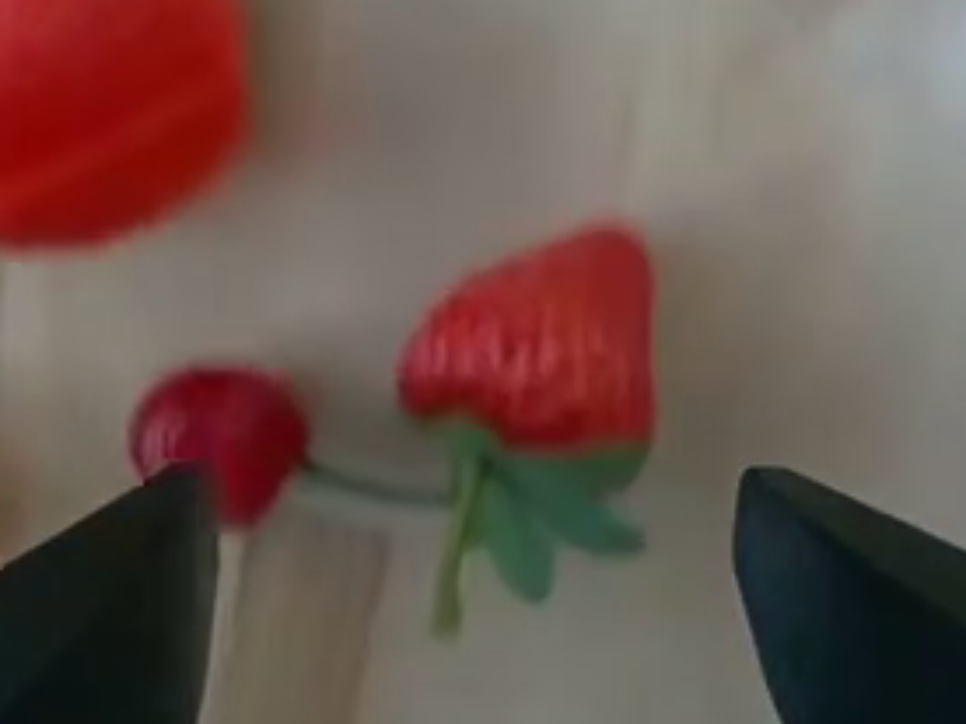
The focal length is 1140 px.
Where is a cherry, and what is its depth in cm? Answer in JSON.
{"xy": [218, 435], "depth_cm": 14.7}
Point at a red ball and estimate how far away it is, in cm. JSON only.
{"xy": [61, 54], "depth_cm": 12.4}
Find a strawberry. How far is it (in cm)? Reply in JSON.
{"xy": [544, 341], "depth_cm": 12.5}
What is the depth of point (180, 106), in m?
0.130
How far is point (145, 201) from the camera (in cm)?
13.3
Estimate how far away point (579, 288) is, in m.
0.129
